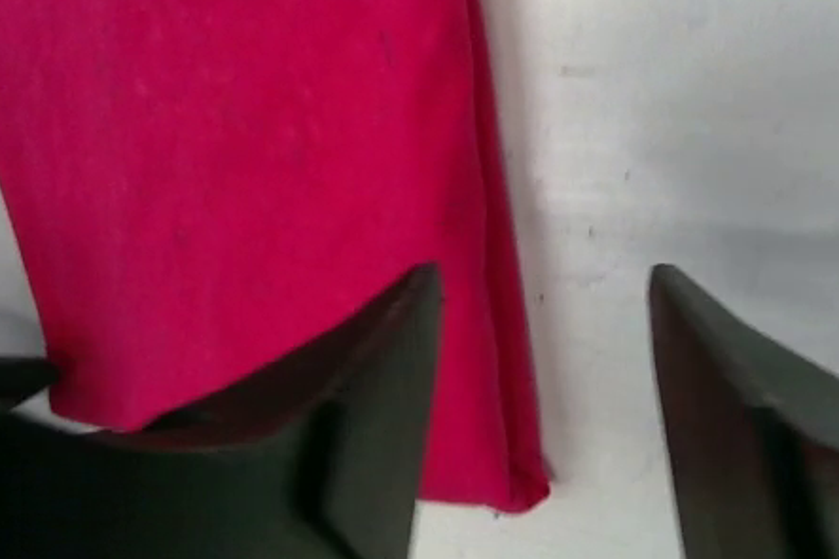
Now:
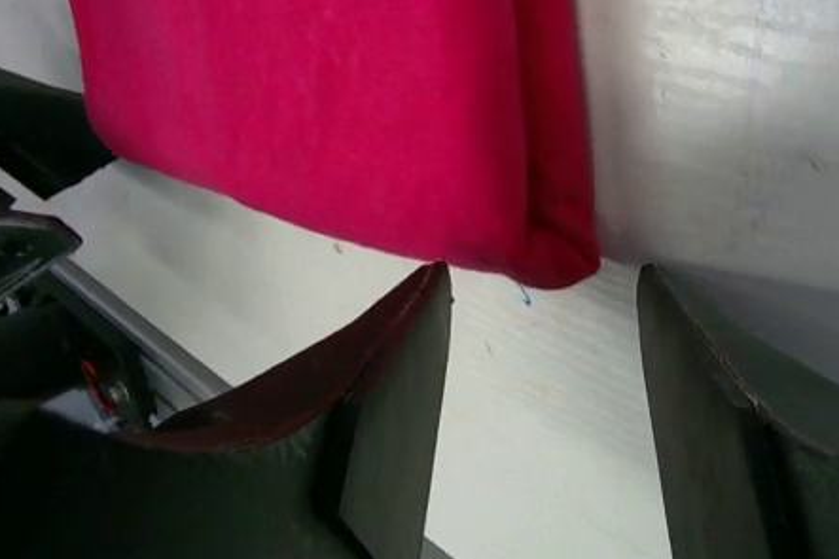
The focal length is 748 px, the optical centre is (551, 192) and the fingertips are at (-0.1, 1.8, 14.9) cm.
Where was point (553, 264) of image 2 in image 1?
[523, 498]
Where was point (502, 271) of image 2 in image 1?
[488, 507]
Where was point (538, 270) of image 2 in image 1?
[513, 502]
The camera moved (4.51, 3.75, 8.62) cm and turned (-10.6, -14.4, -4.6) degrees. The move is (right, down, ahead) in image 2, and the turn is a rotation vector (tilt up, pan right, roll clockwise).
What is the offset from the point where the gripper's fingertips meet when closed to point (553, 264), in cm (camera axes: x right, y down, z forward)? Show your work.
Same point in image 1: (523, 498)
Lens distortion: small
With the camera's turn undone = (523, 498) rotated by (10.6, 14.4, 4.6) degrees = (692, 354)
Disparity in x = 692 - 553 = 139 px
Pixels from centre = 692 - 551 = 141 px
Depth = (focal length * move right - pixels from centre * move ahead) / disparity = (748 * 4.51 - 141 * 8.62) / 139 = (3373.48 - 1215.42) / 139 = 2158.06 / 139 = 15.5 cm
Right of the camera = (x - centre x) * depth / focal length = (553 - 551) * 15.5 / 748 = 0.0 cm
Down from the camera = (y - centre y) * depth / focal length = (264 - 192) * 15.5 / 748 = 1.5 cm
From the fingertips = (right, down, depth) - fingertips = (0.0, 1.5, 15.5) - (-0.1, 1.8, 14.9) = (0.1, -0.3, 0.6) cm
Between the fingers? maybe
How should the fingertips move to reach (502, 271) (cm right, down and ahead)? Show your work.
Same point in image 1: (488, 507)
Lens distortion: small
With the camera's turn undone = (488, 507) rotated by (10.6, 14.4, 4.6) degrees = (657, 357)
Disparity in x = 657 - 502 = 155 px
Pixels from centre = 657 - 551 = 106 px
Depth = (focal length * move right - pixels from centre * move ahead) / disparity = (748 * 4.51 - 106 * 8.62) / 155 = (3373.48 - 913.72) / 155 = 2459.76 / 155 = 15.9 cm
Right of the camera = (x - centre x) * depth / focal length = (502 - 551) * 15.9 / 748 = -1.0 cm
Down from the camera = (y - centre y) * depth / focal length = (271 - 192) * 15.9 / 748 = 1.7 cm
From the fingertips = (right, down, depth) - fingertips = (-1.0, 1.7, 15.9) - (-0.1, 1.8, 14.9) = (-0.9, -0.1, 1.0) cm
Between the fingers? maybe
